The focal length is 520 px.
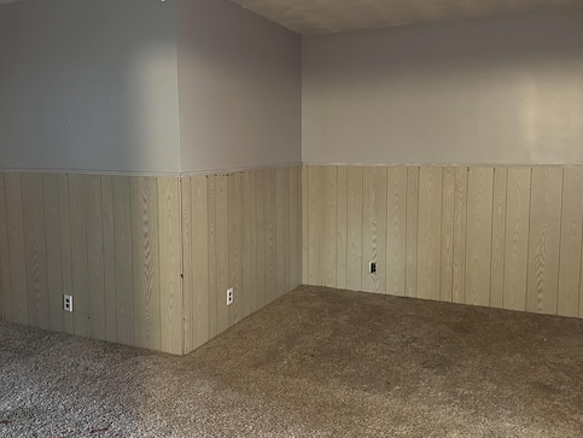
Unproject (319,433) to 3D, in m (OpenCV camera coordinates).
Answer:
(0.12, 0.94, 2.31)

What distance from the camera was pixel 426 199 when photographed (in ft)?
13.8

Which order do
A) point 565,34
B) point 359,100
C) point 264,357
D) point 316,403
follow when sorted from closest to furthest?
1. point 316,403
2. point 264,357
3. point 565,34
4. point 359,100

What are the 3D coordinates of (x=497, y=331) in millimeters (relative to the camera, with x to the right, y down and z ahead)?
(1403, 762, 3605)

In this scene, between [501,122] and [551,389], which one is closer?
[551,389]

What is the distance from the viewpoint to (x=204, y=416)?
245 centimetres

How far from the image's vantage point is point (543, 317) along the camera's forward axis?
3874 mm

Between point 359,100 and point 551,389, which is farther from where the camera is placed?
point 359,100

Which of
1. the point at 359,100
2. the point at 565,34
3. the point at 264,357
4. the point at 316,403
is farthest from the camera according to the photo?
the point at 359,100

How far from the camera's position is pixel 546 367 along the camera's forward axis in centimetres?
302

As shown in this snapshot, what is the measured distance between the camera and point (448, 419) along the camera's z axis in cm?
245

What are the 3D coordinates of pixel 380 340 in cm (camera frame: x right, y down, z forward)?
(58, 79, 343)

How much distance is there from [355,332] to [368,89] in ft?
6.63

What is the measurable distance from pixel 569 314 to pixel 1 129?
431 centimetres

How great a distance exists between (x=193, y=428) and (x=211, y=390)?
0.37 m

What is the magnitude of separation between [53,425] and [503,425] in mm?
2032

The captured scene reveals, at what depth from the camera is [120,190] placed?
3197mm

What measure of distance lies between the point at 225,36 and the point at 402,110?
1625 millimetres

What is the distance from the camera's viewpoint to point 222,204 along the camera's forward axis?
346 centimetres

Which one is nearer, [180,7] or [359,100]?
[180,7]

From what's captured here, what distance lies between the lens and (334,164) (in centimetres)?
455

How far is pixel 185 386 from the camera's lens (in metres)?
2.75

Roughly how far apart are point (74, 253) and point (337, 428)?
82.1 inches
